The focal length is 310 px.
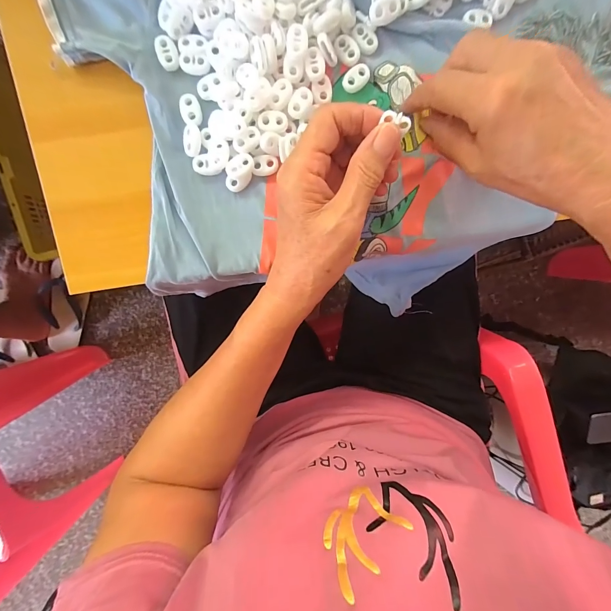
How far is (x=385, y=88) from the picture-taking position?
246mm

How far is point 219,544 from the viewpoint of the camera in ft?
0.638

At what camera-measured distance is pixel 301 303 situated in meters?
0.222

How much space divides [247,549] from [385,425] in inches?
7.16

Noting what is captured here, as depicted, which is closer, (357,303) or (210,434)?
(210,434)

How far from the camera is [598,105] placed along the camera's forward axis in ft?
0.549

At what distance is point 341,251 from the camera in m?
0.199

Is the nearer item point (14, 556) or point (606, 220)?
point (606, 220)

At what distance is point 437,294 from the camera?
0.379 meters

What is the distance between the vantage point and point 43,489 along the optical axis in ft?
2.693

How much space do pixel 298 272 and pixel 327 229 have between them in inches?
1.42

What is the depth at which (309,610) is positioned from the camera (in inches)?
5.93

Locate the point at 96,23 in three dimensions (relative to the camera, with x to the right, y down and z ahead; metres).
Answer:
(-0.155, -0.209, 0.231)

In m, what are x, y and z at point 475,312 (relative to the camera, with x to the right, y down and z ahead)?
(0.206, 0.009, 0.377)

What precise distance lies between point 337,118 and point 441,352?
29.8cm

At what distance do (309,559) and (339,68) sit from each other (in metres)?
0.336

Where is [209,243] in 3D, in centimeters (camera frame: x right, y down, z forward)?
(-7.8, -5.1, 25.4)

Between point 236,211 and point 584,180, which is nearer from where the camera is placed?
point 584,180

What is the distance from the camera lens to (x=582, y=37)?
0.244m

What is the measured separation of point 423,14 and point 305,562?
38.3 centimetres

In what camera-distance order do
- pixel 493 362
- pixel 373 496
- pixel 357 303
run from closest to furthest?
pixel 373 496 → pixel 493 362 → pixel 357 303

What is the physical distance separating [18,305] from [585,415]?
1.139m

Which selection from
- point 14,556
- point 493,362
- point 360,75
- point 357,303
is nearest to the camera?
point 360,75
